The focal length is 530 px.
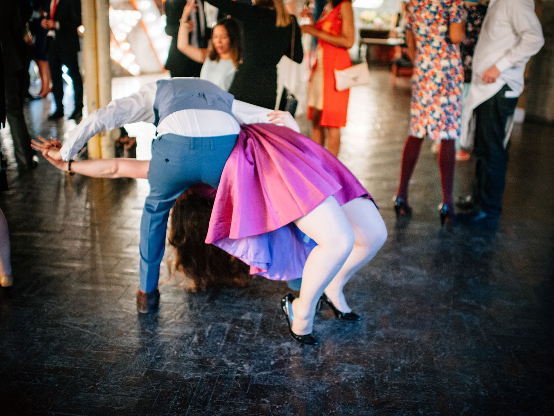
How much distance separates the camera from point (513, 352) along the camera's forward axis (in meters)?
2.63

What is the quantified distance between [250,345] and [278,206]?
77 centimetres

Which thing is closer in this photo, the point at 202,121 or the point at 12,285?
the point at 202,121

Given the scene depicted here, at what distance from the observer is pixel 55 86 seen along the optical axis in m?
7.34

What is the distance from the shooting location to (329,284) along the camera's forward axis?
2903 millimetres

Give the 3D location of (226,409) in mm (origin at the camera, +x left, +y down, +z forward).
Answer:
(209, 828, 2194)

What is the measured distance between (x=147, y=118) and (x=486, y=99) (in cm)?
273

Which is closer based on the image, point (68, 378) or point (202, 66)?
point (68, 378)

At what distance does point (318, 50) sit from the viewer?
15.3 ft

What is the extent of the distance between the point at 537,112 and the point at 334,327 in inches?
292

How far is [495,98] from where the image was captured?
410 centimetres

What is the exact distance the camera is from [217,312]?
295 centimetres

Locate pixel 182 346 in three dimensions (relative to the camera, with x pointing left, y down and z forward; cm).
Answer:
(46, 68, 263)

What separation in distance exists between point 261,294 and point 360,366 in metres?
0.86

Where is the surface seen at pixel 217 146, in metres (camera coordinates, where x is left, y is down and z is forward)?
(0.27, -0.28, 2.42)

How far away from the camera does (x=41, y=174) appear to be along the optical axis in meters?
5.12

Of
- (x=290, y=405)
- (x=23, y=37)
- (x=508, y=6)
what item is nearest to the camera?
(x=290, y=405)

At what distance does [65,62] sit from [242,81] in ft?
14.4

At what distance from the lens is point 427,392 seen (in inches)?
91.5

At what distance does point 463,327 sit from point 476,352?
9.3 inches

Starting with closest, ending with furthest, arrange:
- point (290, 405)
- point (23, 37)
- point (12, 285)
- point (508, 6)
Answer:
1. point (290, 405)
2. point (12, 285)
3. point (508, 6)
4. point (23, 37)

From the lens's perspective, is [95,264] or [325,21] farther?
[325,21]

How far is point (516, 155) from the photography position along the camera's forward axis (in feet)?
21.0
